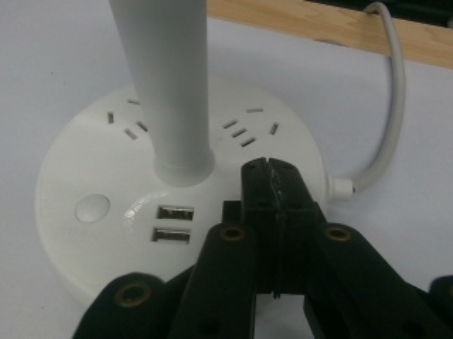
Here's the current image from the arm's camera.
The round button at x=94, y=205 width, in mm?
About 12 mm
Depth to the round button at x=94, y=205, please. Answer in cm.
About 11.3 cm
